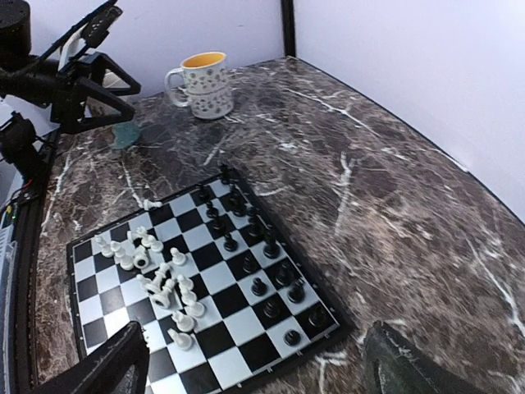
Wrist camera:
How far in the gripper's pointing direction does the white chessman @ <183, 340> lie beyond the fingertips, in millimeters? 93 mm
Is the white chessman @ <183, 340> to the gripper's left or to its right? left
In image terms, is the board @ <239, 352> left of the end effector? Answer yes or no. yes
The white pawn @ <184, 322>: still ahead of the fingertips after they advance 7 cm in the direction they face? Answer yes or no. yes
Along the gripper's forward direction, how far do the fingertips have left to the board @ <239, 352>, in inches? 3.6 in
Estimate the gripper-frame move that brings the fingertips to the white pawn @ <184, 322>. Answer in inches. 2.7 in left, 5.0 in down, 4.3 in forward
